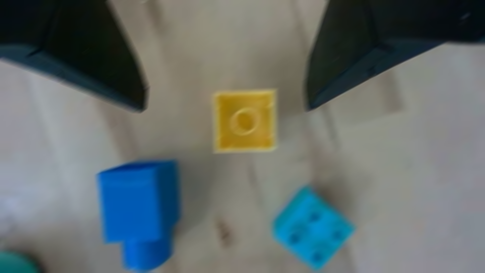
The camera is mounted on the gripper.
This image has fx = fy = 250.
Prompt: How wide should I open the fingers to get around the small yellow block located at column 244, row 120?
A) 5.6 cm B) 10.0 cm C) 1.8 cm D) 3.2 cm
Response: D

